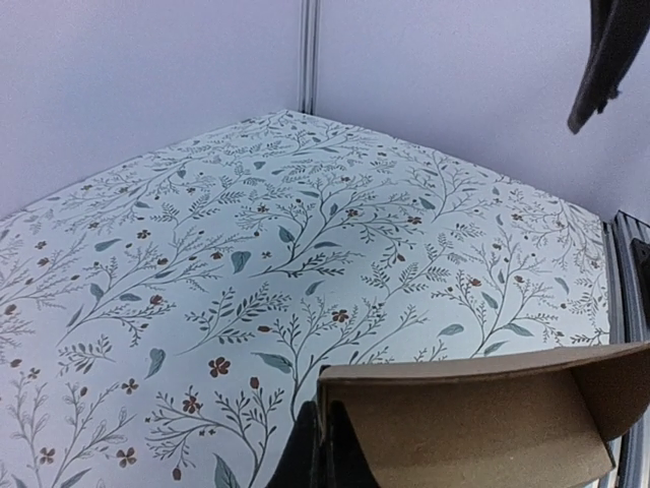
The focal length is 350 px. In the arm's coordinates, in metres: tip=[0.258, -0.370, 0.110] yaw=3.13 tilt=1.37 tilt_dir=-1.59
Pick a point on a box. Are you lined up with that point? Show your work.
Box: at (529, 419)
Spot straight below the gripper: (323, 417)
Offset right in the picture ≈ 0.077 m
Offset up in the picture ≈ -0.001 m
Picture right, in the arm's axes = (cos(yaw), sin(yaw)) = (cos(3.13), sin(3.13)) = (-1.000, 0.012)
Picture up, in the arm's axes = (-sin(yaw), cos(yaw)) = (-0.012, -1.000)
Move = offset right × picture right + offset up × picture up = 0.077 × (-1.000, 0.012) + (-0.001) × (-0.012, -1.000) = (-0.077, 0.002) m
New position = tip + move = (0.258, -0.370) + (-0.077, 0.002) = (0.181, -0.368) m
Distance to move = √((-0.077)² + 0.002²) = 0.077 m
Lined up (within 0.02 m)? 0.077 ≥ 0.02, so no
